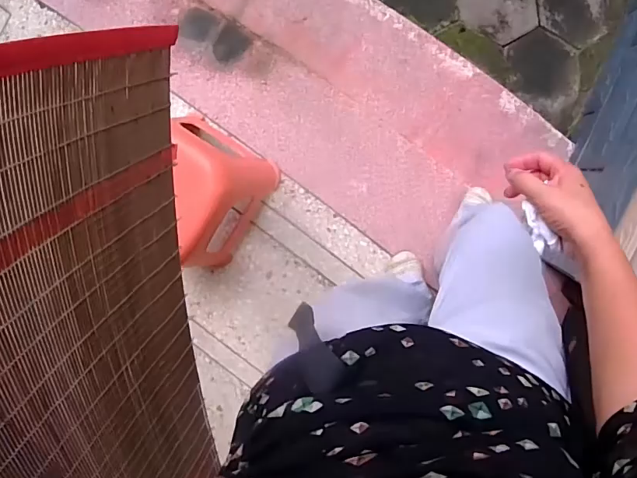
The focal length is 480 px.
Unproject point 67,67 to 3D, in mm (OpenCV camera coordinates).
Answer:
(-262, -183, 430)

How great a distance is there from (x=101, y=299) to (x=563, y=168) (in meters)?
0.542

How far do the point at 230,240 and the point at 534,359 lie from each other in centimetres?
84.2

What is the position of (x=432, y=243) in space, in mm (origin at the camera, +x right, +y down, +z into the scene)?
(279, 11, 1156)

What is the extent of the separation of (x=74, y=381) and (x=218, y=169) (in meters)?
0.534

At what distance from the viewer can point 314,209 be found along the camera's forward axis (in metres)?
1.190

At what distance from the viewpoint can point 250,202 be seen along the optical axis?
3.650 ft

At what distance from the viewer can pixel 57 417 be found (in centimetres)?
47.4

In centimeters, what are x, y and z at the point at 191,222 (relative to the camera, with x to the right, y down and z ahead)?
(-23.8, -3.1, 87.6)

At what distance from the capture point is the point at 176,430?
0.782m

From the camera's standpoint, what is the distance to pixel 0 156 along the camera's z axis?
0.363m

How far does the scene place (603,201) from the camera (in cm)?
88.1

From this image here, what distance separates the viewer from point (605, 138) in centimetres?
100.5

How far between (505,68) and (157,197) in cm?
113.8

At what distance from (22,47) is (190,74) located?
0.880m

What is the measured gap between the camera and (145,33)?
0.551 metres

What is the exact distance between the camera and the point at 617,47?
1156 mm

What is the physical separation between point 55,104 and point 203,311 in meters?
0.899
